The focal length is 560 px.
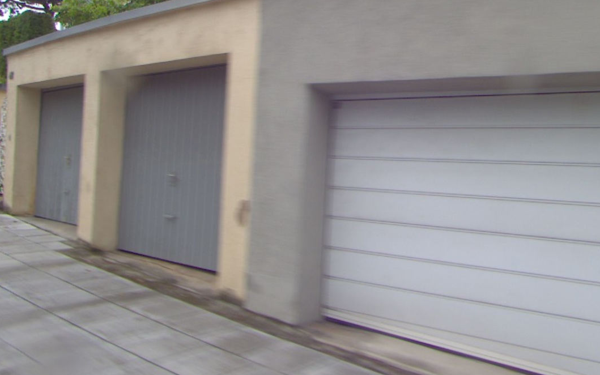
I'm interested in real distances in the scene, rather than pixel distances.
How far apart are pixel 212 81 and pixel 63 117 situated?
390cm

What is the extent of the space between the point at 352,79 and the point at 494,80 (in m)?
1.21

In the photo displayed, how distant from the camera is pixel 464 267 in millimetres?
4287

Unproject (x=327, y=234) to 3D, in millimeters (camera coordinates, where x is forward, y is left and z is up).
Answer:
(5120, -259, -408)

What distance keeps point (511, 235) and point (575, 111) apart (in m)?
0.99

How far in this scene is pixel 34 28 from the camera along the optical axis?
11897 millimetres

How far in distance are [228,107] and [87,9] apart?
20835mm

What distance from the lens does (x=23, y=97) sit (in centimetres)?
976

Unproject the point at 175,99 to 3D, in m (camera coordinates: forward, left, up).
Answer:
(6.81, 1.41, 0.98)

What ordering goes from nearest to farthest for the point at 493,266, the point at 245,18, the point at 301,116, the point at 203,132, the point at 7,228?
the point at 493,266 < the point at 301,116 < the point at 245,18 < the point at 203,132 < the point at 7,228

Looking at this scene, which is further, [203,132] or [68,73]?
[68,73]

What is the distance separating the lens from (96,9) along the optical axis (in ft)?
79.8

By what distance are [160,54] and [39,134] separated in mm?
4410

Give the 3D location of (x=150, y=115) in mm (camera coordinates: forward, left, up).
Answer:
(7203, 1790, 851)

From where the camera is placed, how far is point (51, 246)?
7682mm

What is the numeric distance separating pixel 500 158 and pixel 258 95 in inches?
90.9

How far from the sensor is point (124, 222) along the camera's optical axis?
7.56 meters

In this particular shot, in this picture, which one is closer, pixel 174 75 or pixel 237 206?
pixel 237 206

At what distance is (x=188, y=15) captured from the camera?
6061 millimetres

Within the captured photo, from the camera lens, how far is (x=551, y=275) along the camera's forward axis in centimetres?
384

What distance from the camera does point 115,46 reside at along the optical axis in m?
7.18

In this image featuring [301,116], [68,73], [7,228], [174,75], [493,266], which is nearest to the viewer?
[493,266]
